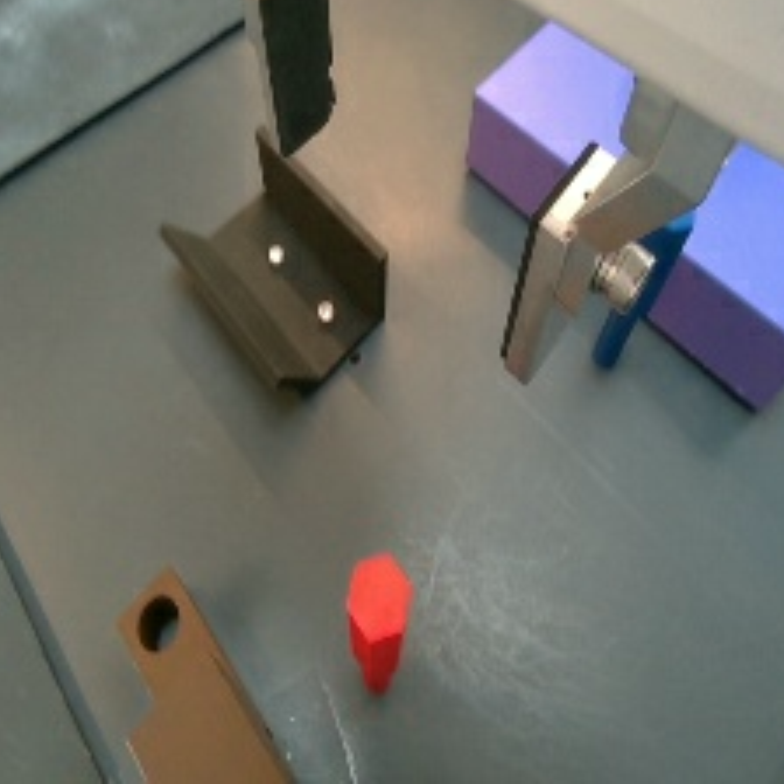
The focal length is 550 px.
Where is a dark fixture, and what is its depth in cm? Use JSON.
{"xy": [281, 281], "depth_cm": 36.4}
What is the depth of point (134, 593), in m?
0.286
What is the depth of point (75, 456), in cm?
31.9
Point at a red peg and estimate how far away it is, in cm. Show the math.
Position in the image: (376, 617)
Opposite edges: (348, 624), (407, 624)
Size in pixels = 407 - 348 = 59 px
Real size: about 2.1 cm
Depth = focal length * real size / size in pixels = 550 * 2.1 / 59 = 19.6 cm
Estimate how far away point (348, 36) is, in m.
0.491
